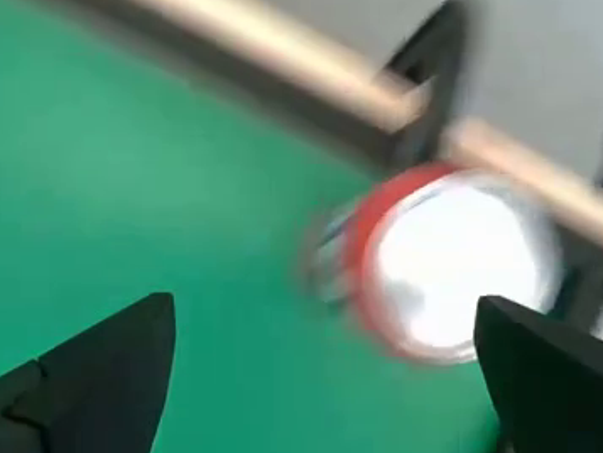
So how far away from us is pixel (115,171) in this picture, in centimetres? around 27.1 centimetres
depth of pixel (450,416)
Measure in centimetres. around 29.2 centimetres
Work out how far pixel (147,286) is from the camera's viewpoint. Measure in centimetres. around 27.1 centimetres
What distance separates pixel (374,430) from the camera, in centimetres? around 28.5 centimetres
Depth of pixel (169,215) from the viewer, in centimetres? around 27.4 centimetres
